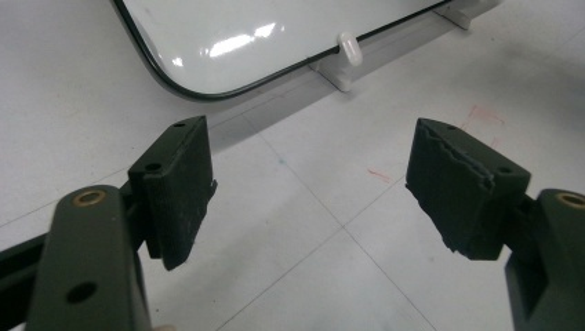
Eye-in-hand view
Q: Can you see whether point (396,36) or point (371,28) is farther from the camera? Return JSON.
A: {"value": "point (396,36)"}
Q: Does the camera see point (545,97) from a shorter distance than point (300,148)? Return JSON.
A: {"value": false}
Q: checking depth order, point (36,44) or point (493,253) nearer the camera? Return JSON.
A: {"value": "point (493,253)"}
